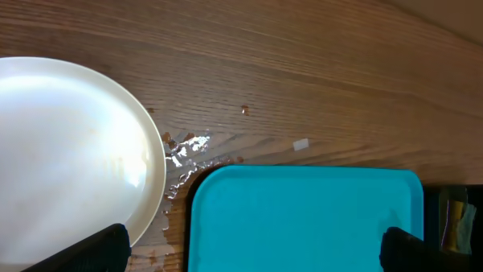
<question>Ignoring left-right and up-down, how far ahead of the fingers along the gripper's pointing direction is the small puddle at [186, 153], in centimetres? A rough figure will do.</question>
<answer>19 centimetres</answer>
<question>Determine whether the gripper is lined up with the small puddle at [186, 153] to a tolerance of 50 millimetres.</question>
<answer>no</answer>
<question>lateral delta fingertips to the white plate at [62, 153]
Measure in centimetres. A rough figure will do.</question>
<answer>left 17 centimetres</answer>
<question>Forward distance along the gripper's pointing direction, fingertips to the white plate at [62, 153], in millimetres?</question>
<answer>133 millimetres</answer>
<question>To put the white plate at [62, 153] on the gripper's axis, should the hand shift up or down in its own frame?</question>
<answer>down</answer>
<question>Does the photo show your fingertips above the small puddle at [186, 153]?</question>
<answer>no</answer>
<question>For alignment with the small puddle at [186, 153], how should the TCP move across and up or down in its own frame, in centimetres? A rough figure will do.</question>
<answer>left 8 centimetres, down 6 centimetres</answer>
